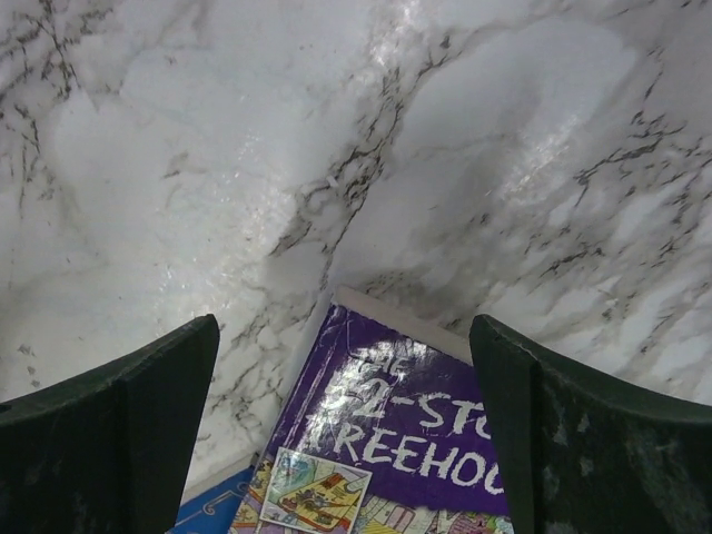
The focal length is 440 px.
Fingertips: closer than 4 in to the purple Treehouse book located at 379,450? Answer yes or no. yes
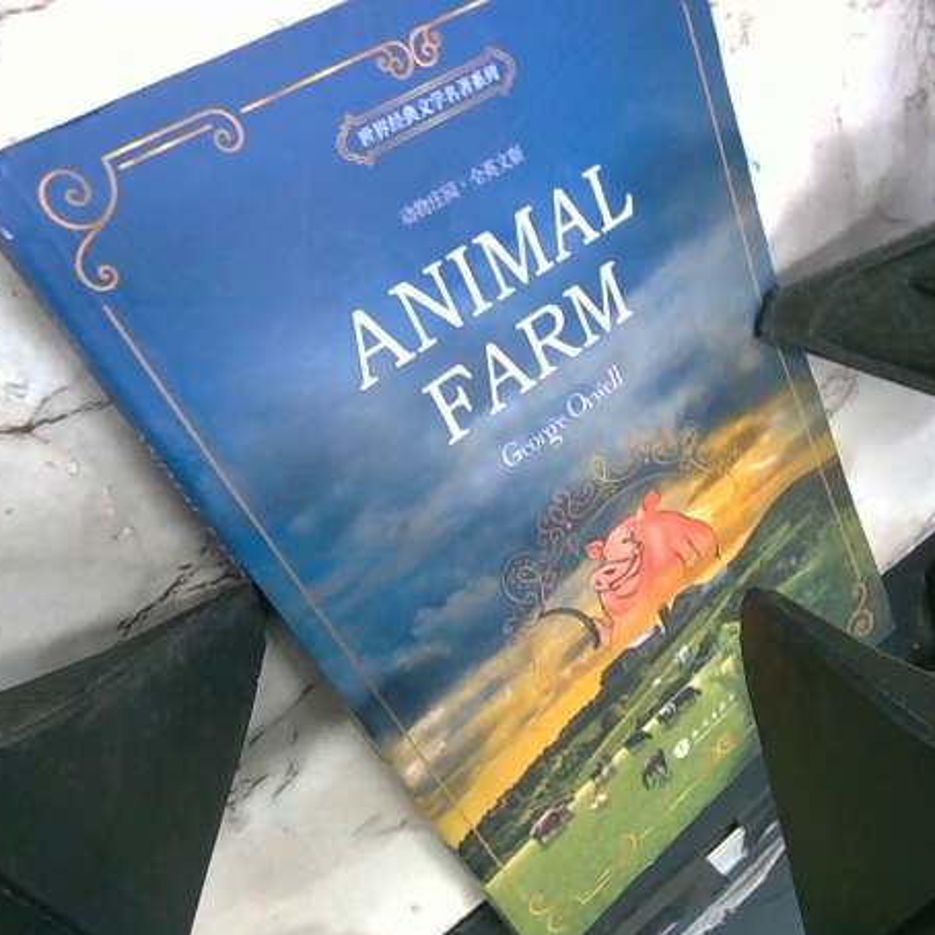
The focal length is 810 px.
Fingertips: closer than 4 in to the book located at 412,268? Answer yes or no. yes
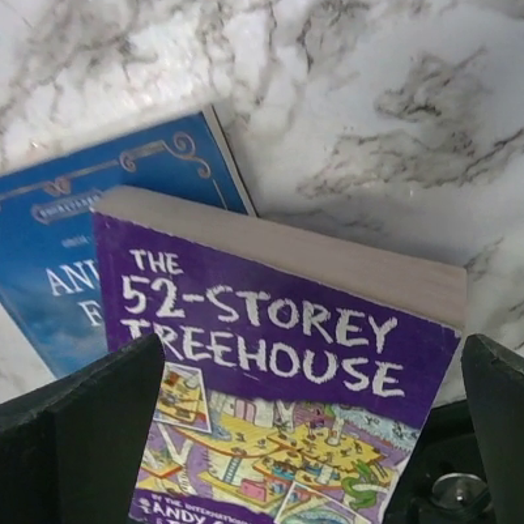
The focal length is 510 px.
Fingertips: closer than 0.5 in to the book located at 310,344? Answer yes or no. no
